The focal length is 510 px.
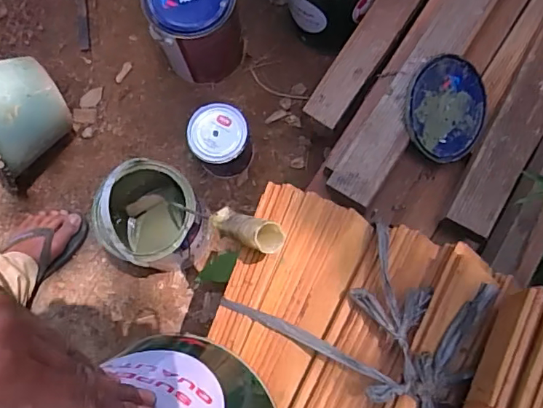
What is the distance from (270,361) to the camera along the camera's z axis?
1.745ft

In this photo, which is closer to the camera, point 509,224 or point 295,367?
point 295,367

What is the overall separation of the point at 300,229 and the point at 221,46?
0.609 m

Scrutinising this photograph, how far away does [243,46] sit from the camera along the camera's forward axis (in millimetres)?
1077

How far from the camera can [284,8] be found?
1108 millimetres

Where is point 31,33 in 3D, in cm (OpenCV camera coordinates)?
(-51.7, -36.6, 110.5)

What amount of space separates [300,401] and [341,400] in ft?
0.141

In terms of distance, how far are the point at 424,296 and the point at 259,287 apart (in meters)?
0.167

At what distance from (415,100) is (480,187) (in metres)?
0.161

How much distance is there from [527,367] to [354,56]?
2.160 ft

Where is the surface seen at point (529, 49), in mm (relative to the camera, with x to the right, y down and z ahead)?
(416, -249, 826)

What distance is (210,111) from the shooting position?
92.6 centimetres

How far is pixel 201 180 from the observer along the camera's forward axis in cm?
103.2

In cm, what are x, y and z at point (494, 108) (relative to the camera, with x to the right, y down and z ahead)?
(35.5, -15.2, 81.5)

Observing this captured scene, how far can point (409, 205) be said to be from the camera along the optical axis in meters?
0.821

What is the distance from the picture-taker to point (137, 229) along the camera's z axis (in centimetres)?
99.4

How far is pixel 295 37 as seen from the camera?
1099 millimetres

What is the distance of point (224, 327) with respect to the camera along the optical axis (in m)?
0.533

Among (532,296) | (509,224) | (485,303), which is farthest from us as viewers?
(509,224)

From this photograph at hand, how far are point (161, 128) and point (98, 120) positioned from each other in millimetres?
137

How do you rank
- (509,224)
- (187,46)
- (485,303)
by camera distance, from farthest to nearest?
(187,46) → (509,224) → (485,303)

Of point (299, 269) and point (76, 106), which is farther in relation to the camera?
point (76, 106)

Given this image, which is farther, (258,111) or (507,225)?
(258,111)
